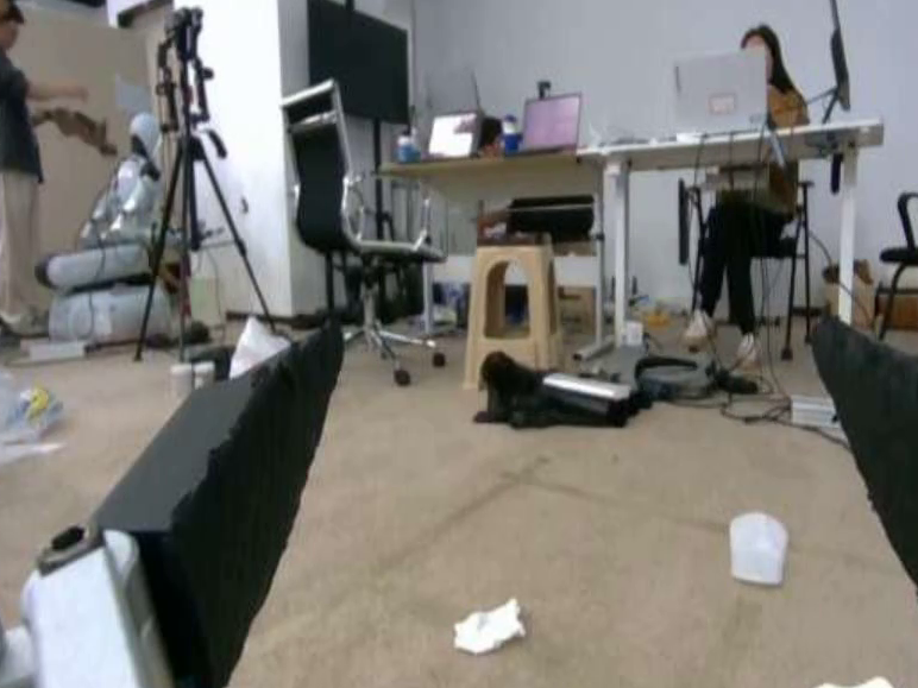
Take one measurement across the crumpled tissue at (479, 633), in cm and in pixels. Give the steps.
True size: about 10.9 cm
Opposite edges: (453, 643), (522, 617)
Size in the image = sqrt((522 - 453)^2 + (643 - 617)^2) = 74 px
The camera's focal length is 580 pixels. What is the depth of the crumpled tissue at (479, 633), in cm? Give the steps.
Distance = focal length * true size / size in the image = 580 * 10.9 / 74 = 85.4 cm
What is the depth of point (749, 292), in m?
2.738
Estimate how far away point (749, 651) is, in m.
0.857
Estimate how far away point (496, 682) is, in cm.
80.2
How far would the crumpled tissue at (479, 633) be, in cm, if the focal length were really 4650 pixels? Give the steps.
Distance = focal length * true size / size in the image = 4650 * 10.9 / 74 = 684.9 cm
